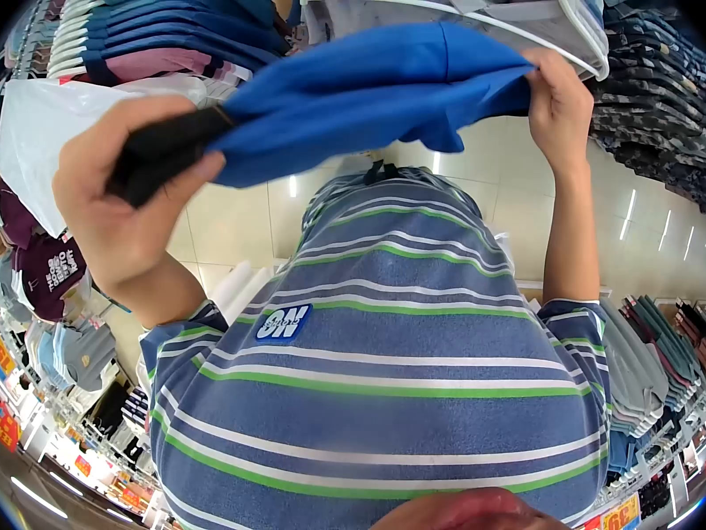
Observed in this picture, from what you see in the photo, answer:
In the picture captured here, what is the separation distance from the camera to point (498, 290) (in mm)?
233

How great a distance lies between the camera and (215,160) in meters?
0.110

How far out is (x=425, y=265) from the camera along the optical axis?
0.255 m

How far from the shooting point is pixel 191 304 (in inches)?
10.93

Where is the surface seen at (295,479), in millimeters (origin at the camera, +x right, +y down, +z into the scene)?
(-36, 131, 125)

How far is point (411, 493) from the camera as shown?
113 millimetres

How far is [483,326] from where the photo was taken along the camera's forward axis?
19.4 centimetres

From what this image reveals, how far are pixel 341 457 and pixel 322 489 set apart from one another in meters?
0.025

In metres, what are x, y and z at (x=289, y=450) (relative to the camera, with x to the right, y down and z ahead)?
(-0.040, 0.116, 0.138)

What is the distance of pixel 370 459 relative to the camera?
13.2cm

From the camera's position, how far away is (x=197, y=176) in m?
0.108

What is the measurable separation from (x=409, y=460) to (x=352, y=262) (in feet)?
0.606

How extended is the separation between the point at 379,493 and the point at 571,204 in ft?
0.988

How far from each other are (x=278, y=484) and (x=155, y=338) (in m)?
0.227

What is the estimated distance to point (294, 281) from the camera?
0.888ft

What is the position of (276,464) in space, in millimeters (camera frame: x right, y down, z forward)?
(-48, 126, 132)
